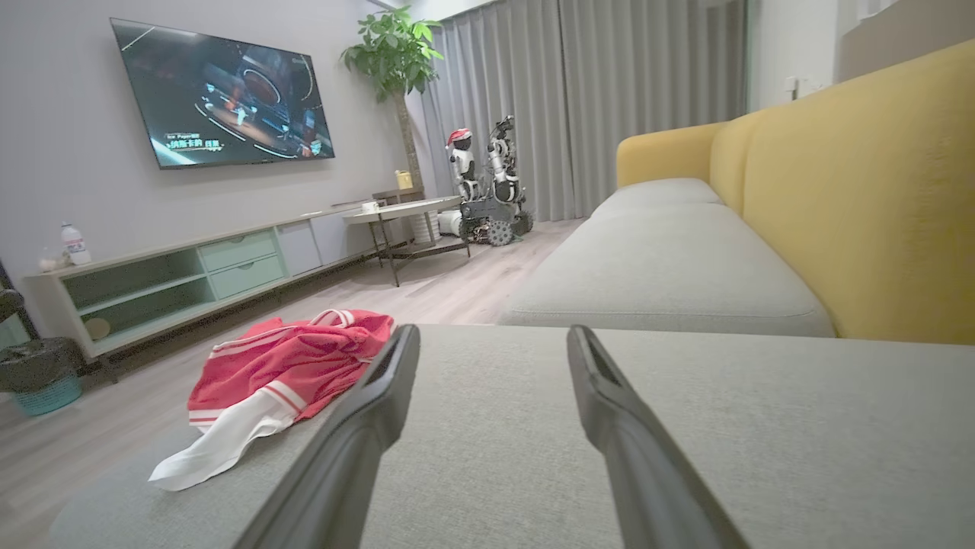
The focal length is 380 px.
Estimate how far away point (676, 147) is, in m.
2.47
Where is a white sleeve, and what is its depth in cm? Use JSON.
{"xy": [259, 416], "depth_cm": 37.8}
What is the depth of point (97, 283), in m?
1.62
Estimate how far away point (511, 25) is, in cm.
341.1
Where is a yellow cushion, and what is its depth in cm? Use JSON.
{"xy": [861, 155], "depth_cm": 52.1}
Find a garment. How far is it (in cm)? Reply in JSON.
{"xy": [279, 372], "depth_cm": 41.2}
